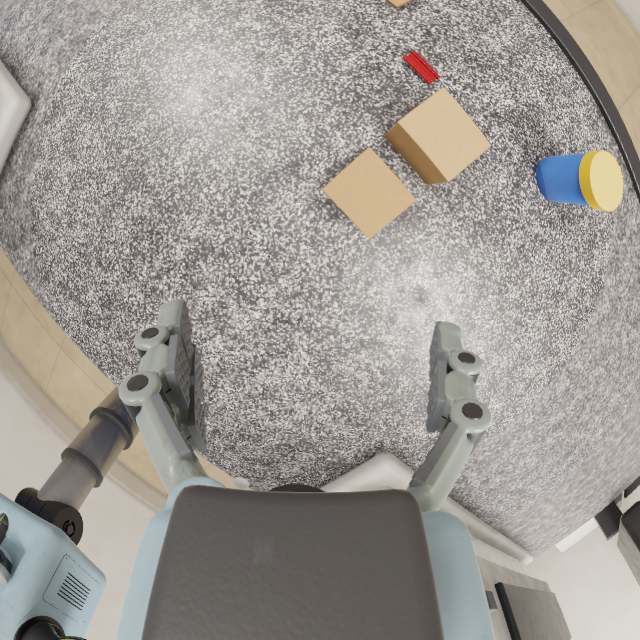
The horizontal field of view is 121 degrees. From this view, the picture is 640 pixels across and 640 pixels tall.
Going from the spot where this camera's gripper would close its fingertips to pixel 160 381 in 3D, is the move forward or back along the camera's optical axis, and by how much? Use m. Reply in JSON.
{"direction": "back", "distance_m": 0.060}

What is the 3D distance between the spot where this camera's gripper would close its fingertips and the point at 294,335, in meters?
0.32

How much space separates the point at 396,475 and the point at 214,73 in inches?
28.94

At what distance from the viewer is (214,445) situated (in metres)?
0.55

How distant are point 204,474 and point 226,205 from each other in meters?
0.39

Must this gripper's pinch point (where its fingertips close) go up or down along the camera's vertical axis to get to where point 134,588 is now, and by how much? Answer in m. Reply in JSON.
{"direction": "down", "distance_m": 0.039}

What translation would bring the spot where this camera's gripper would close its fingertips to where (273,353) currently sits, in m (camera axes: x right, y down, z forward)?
(-0.069, 0.044, 0.325)

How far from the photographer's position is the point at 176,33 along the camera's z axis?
27.9 cm

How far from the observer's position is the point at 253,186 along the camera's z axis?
379mm

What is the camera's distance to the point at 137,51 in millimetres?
284

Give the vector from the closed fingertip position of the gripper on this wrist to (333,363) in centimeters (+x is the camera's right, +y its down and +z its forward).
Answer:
(2.5, 6.0, 33.1)

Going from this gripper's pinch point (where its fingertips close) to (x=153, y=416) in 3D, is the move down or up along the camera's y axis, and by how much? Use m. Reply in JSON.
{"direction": "down", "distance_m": 0.018}

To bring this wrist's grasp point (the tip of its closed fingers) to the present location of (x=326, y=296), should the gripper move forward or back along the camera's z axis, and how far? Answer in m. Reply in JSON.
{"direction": "forward", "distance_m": 0.291}

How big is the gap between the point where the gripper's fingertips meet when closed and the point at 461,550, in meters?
0.12

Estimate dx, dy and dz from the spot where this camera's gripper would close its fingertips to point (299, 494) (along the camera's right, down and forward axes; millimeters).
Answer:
(1, 13, -112)

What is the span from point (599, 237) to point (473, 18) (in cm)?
44.3

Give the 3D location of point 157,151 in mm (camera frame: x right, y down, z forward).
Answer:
(-238, -247, 354)

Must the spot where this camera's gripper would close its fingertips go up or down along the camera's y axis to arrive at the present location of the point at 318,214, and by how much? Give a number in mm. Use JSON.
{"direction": "up", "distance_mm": 151}

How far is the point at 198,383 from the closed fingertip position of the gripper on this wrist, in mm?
59

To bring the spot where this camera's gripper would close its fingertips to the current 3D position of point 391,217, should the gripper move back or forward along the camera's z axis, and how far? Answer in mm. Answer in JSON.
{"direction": "forward", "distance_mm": 222}
